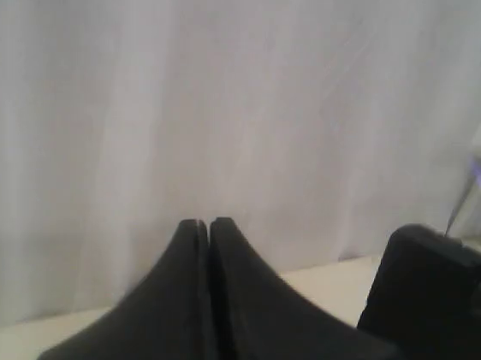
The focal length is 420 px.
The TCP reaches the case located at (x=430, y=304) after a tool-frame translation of 220 millimetres right, 213 millimetres down and 242 millimetres forward.
